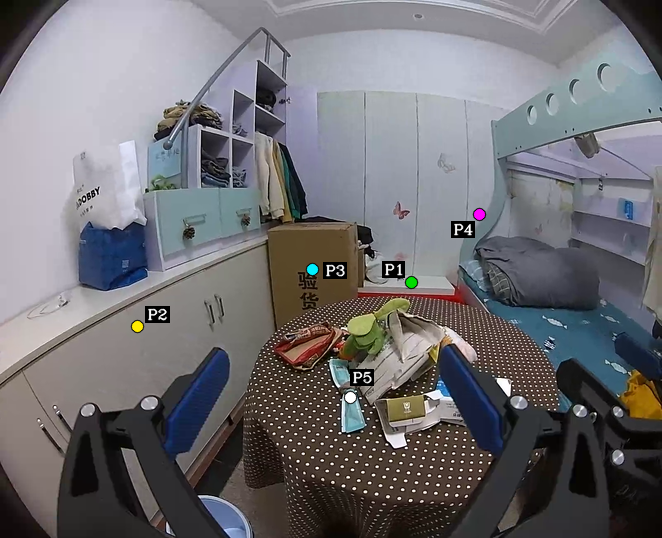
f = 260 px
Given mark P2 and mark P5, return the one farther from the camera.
mark P2
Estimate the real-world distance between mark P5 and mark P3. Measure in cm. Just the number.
104.7
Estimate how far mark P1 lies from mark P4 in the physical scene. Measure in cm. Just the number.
77.9
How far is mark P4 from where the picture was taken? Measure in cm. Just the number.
171.3
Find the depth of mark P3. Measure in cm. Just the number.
133.8
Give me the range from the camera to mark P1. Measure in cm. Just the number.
178.4
